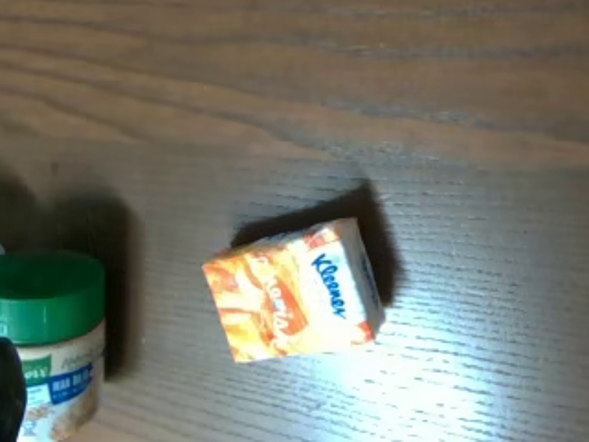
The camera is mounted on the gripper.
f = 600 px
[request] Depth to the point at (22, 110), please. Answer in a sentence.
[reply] The point at (22, 110) sits about 33.3 cm away.
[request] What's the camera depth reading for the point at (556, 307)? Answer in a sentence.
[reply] It's about 25.2 cm away.
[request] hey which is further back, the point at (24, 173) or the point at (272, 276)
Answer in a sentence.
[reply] It would be the point at (24, 173).
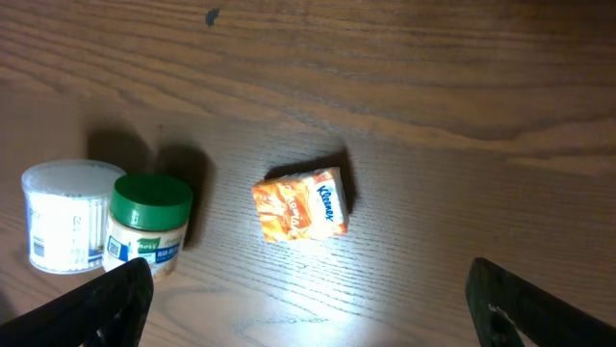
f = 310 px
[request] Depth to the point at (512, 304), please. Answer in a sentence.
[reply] The point at (512, 304) sits about 7.3 cm away.
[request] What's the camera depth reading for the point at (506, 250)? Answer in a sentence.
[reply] It's about 24.9 cm away.
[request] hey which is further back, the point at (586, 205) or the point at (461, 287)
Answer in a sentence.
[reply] It would be the point at (461, 287).
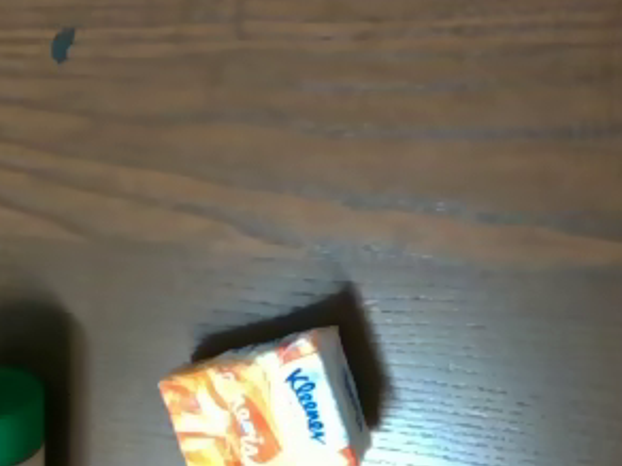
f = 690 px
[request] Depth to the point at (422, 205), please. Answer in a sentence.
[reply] The point at (422, 205) sits about 25.7 cm away.
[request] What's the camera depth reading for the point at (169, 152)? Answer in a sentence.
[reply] It's about 28.6 cm away.
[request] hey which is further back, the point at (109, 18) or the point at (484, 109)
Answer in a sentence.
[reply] It would be the point at (109, 18).
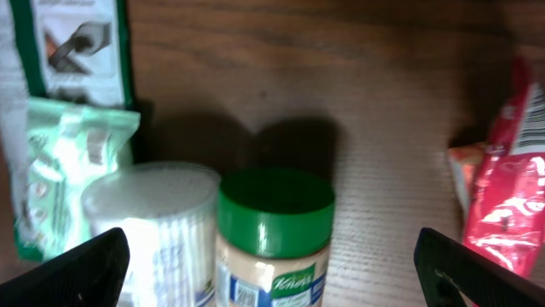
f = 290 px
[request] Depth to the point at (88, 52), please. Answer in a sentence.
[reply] The point at (88, 52) sits about 19.1 cm away.
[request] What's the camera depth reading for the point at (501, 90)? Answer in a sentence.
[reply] It's about 15.1 cm away.
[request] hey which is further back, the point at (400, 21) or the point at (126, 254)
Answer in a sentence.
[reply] It would be the point at (400, 21).
